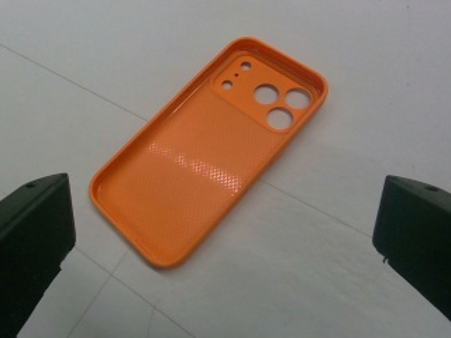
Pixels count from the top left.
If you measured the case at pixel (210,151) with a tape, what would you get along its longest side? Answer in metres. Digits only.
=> 0.156
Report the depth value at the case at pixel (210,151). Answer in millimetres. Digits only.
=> 194
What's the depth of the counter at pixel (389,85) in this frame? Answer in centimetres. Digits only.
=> 20.0
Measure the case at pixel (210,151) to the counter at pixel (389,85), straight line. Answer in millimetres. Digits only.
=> 126
